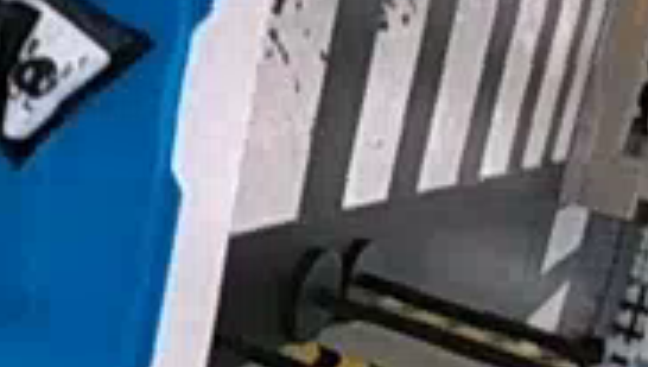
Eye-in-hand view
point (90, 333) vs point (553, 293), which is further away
point (553, 293)

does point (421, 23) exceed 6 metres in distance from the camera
no

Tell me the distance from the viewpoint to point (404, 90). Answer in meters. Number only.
2.94

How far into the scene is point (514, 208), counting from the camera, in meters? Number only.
5.12

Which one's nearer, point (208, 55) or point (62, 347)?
point (62, 347)

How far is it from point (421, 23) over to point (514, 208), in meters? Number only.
2.47

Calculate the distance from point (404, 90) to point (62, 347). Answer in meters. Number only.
2.61

